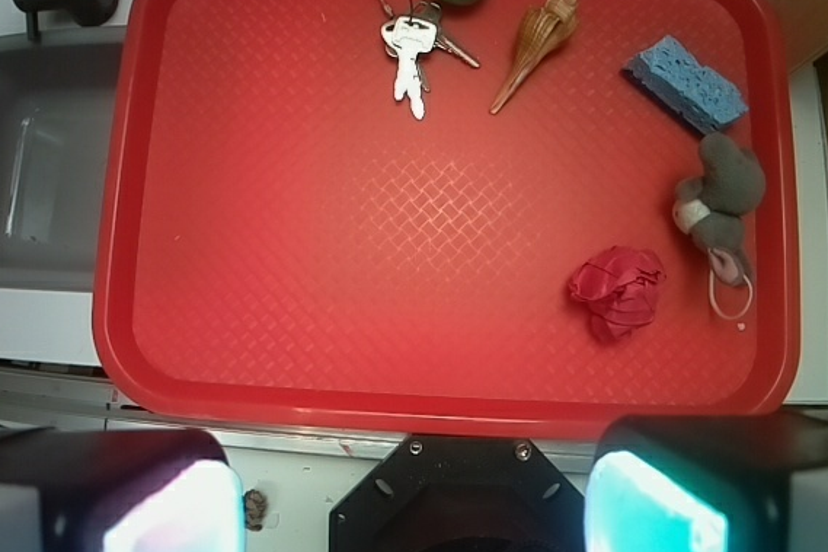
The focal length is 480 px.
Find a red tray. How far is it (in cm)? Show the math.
Location: (157, 223)
Endpoints: (108, 170), (793, 198)
Span in pixels = √((793 − 108)² + (198 − 170)²) = 686 px
Physical span ≈ 40.6 cm
Depth = focal length × physical span ÷ span in pixels = 480 × 40.6 ÷ 686 = 28.4 cm
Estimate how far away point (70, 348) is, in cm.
29.4
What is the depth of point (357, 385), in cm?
27.8
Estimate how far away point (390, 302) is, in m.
0.281
